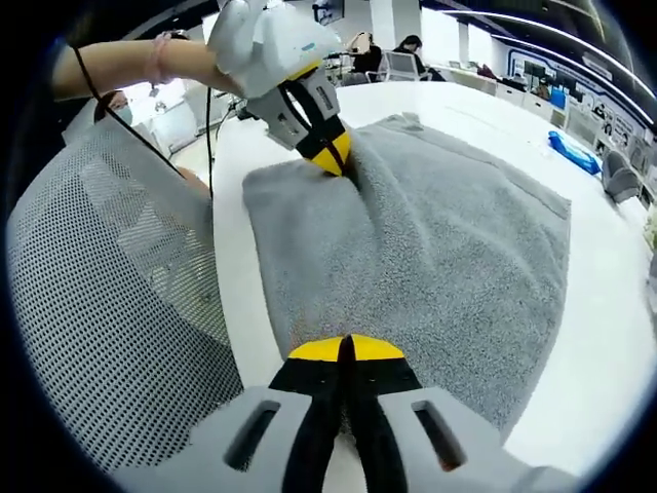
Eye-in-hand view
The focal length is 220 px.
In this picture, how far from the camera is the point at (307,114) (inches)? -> Its depth is about 7.4 inches.
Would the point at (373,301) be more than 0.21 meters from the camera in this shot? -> no
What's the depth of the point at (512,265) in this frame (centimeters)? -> The depth is 13.6 centimeters.
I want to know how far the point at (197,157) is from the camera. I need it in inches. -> Its depth is about 93.9 inches.
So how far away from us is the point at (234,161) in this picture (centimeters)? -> Somewhere near 32.1 centimeters.
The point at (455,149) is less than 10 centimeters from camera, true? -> no
